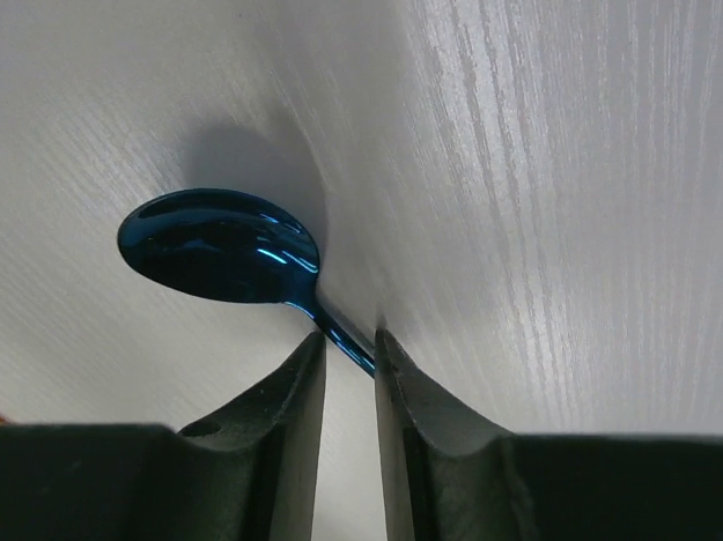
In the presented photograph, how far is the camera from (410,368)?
0.108 m

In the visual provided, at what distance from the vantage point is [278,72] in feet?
0.325

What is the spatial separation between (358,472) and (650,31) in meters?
0.183

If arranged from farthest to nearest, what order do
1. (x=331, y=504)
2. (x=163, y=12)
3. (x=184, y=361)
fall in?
(x=331, y=504), (x=184, y=361), (x=163, y=12)

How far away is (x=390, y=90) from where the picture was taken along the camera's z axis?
0.334 ft

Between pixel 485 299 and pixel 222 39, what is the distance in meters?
0.098

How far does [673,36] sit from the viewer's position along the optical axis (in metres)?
0.096

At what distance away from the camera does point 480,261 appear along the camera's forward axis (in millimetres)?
130

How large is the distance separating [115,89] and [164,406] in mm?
116

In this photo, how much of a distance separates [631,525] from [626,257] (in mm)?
117

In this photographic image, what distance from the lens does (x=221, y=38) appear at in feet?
0.311

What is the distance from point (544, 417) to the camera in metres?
0.175

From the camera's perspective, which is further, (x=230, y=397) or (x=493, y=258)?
(x=230, y=397)

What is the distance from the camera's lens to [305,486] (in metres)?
0.090

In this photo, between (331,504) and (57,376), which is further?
(331,504)

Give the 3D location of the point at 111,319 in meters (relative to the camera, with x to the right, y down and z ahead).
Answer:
(-0.079, 0.016, 0.142)

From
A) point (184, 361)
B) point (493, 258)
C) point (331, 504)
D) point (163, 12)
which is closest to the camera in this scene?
point (163, 12)

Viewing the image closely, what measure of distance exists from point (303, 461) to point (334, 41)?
8.5 cm

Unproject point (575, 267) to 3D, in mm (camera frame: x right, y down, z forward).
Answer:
(62, -1, 132)

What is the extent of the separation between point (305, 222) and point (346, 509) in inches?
6.37

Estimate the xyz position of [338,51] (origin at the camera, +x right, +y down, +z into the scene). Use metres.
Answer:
(-0.005, -0.047, 0.097)

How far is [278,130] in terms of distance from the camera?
0.350 ft

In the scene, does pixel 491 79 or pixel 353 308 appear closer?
pixel 491 79
